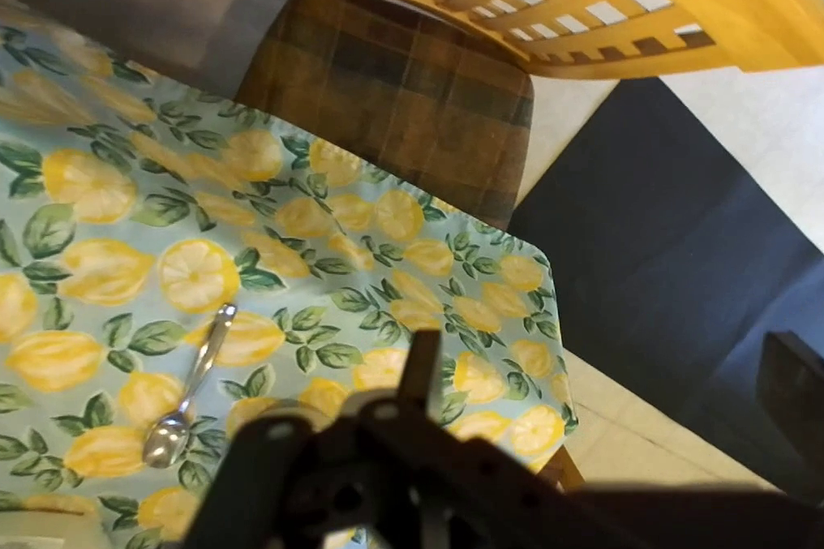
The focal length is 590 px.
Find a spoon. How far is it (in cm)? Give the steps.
Position in the image: (190, 386)
Edges: (151, 466), (229, 330)
Span in pixels = √((229 - 151)² + (466 - 330)²) = 157 px
Actual span ≈ 17.5 cm
Depth = focal length · actual span / span in pixels = 590 · 17.5 / 157 = 65.8 cm
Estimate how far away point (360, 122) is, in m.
0.85
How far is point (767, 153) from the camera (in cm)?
162.9
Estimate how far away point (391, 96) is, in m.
0.85
